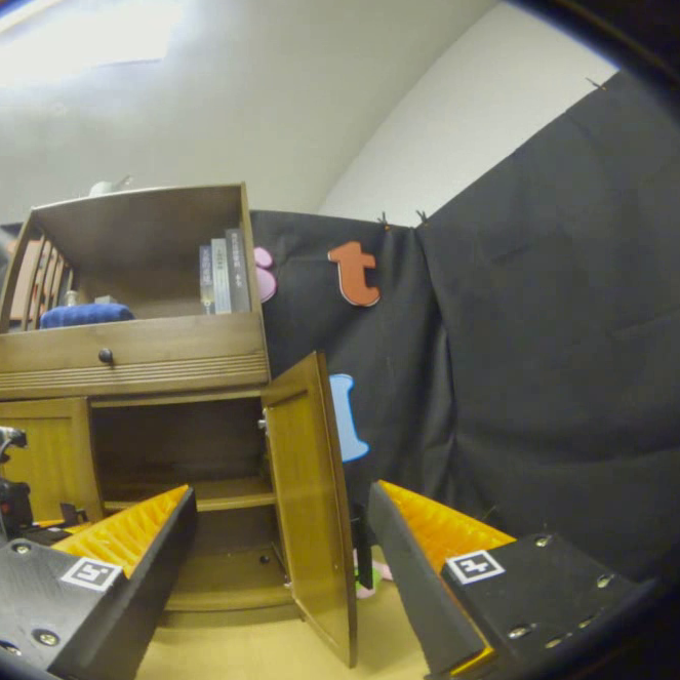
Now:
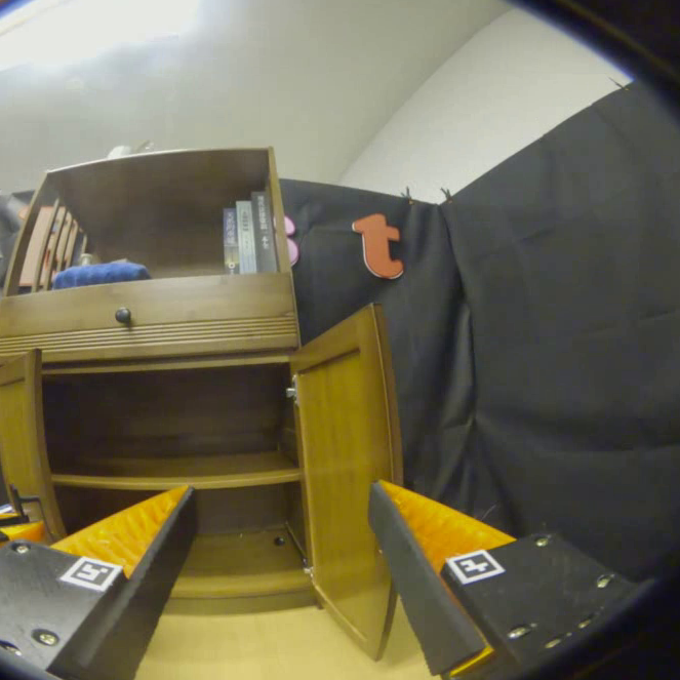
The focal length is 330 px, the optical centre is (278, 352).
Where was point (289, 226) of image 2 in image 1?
[266, 258]
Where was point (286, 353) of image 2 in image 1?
[257, 388]
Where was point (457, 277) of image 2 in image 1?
[434, 300]
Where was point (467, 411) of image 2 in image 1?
[447, 431]
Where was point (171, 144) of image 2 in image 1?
[155, 173]
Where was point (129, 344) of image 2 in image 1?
[112, 381]
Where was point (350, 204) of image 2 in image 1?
[326, 233]
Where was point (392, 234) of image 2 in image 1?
[367, 261]
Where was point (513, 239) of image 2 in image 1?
[486, 259]
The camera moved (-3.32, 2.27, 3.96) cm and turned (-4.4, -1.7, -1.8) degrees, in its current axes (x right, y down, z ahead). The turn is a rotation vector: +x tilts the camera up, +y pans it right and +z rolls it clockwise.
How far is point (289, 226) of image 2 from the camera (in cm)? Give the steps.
Same point in image 1: (266, 258)
Lens distortion: too large to triangulate
Depth by eye ≈ 101.1 cm
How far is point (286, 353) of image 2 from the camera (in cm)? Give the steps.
Same point in image 1: (257, 388)
Lens distortion: small
With the camera's turn undone = (257, 388) rotated by (4.4, 1.7, 1.8) degrees = (266, 362)
Parallax in x = 266 - 286 = -20 px
Pixels from centre = 266 - 278 = -12 px
Depth = (focal length · move right - pixels from centre · move ahead) / parallax = (330 · (-3.32) - (-12) · 3.96) / (-20) = (-1095.6 - (-47.52)) / (-20) = -1048.08 / (-20) = 52.4 cm
